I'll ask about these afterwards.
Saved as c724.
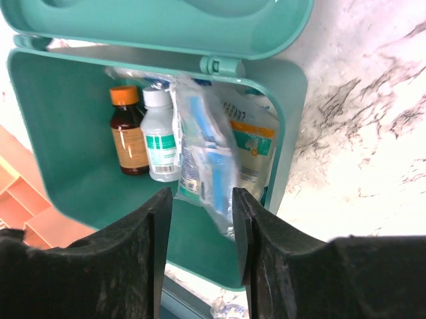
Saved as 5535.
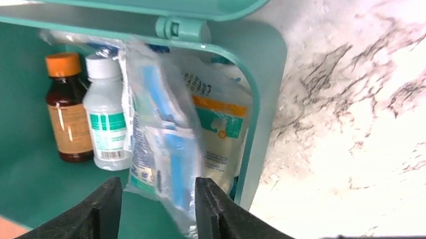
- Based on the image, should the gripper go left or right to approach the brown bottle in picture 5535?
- left
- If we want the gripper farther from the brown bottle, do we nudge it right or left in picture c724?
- right
